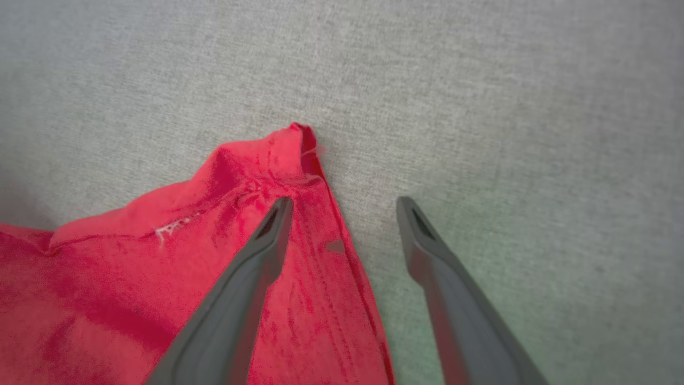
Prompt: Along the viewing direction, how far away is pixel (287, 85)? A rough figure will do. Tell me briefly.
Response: Along the camera's viewing axis, pixel (287, 85) is 13 centimeters out.

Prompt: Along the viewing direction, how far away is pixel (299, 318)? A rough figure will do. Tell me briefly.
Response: Along the camera's viewing axis, pixel (299, 318) is 11 centimeters out.

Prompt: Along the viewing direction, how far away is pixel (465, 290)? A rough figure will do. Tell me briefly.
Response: Along the camera's viewing axis, pixel (465, 290) is 7 centimeters out.

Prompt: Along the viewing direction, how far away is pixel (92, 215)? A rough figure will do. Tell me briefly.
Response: Along the camera's viewing axis, pixel (92, 215) is 14 centimeters out.

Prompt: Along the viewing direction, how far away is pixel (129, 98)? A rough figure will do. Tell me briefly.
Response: Along the camera's viewing axis, pixel (129, 98) is 14 centimeters out.

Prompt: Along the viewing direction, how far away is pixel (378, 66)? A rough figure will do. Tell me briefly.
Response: Along the camera's viewing axis, pixel (378, 66) is 12 centimeters out.

